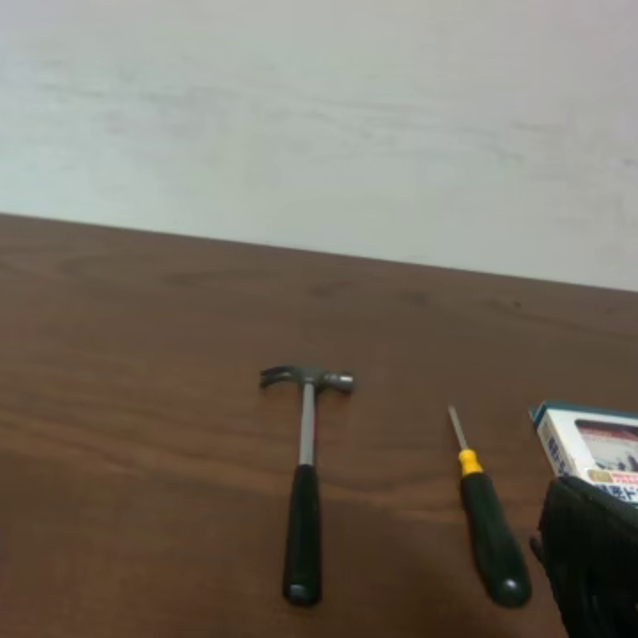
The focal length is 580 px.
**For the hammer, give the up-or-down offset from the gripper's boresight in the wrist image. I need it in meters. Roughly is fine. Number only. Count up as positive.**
-0.15

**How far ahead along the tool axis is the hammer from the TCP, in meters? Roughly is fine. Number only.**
0.14

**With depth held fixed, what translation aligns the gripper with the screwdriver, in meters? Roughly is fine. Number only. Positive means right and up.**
[0.12, -0.15]

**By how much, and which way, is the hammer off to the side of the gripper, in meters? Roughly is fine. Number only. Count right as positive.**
0.02

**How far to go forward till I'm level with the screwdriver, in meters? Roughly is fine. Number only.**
0.13

